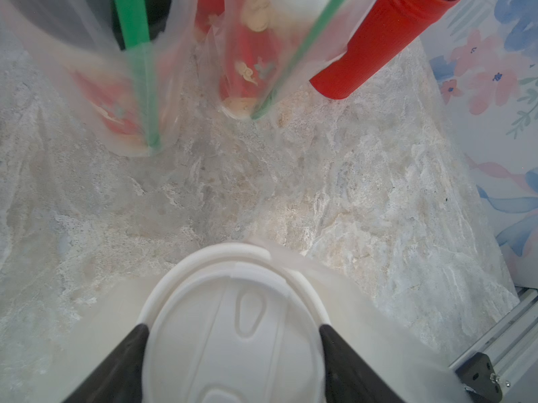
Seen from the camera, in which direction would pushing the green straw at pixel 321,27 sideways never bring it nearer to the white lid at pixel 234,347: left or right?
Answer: right
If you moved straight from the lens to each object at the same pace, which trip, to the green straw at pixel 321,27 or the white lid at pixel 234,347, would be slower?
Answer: the green straw
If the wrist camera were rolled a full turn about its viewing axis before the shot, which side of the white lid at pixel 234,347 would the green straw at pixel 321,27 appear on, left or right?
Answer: right
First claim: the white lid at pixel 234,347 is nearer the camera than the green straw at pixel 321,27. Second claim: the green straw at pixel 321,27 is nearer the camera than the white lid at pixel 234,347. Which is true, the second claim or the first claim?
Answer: the first claim
